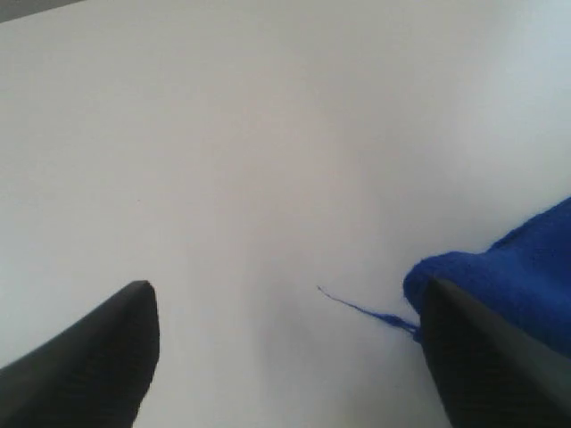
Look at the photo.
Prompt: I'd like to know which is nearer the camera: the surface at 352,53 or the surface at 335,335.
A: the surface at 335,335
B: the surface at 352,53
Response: A: the surface at 335,335

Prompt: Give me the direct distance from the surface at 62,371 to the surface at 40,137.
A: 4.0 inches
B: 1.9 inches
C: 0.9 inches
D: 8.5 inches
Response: D: 8.5 inches

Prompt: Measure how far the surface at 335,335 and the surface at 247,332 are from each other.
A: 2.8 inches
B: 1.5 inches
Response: B: 1.5 inches

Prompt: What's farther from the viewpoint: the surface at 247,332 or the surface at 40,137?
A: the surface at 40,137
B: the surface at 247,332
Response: A: the surface at 40,137

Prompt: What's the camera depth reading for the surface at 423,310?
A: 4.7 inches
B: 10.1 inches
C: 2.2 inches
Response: A: 4.7 inches

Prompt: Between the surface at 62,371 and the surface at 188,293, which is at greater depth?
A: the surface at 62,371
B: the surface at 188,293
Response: B: the surface at 188,293

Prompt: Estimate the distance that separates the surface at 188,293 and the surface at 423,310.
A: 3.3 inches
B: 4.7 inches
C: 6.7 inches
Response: B: 4.7 inches

